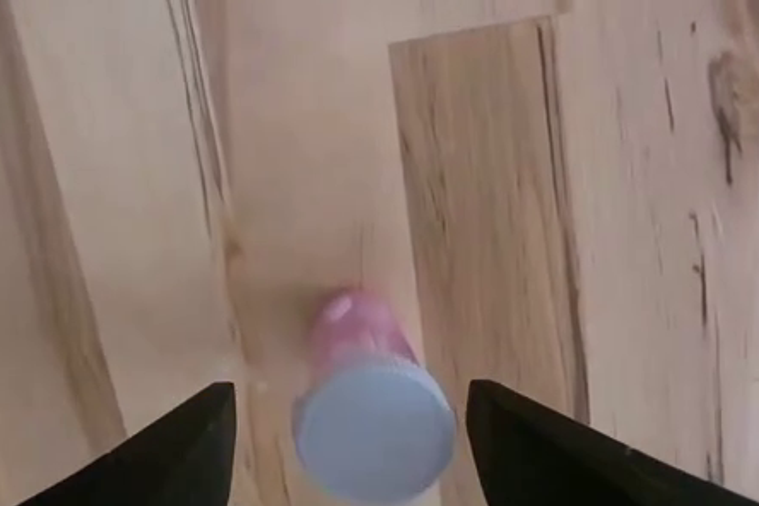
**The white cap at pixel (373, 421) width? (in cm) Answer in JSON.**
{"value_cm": 2.6}

